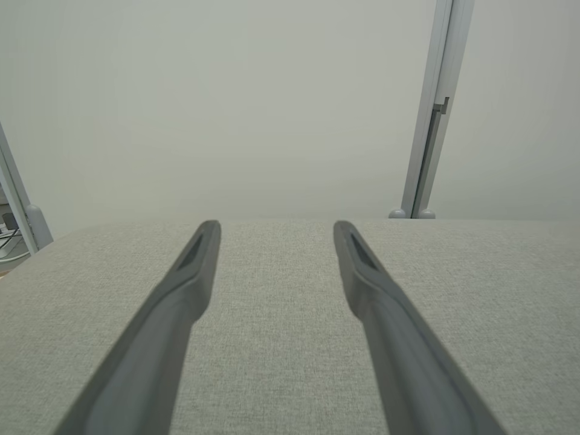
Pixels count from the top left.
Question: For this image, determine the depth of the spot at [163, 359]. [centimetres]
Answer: 6.2 centimetres or so.

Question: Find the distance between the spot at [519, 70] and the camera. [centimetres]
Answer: Roughly 58.3 centimetres from the viewpoint.

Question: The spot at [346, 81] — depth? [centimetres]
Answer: 60.9 centimetres from the camera.

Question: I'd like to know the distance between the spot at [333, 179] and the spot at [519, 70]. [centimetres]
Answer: About 44.0 centimetres, straight-line.

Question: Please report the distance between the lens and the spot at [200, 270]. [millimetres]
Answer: Roughly 80 millimetres from the viewpoint.

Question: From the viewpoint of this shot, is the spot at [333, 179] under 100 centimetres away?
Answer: yes

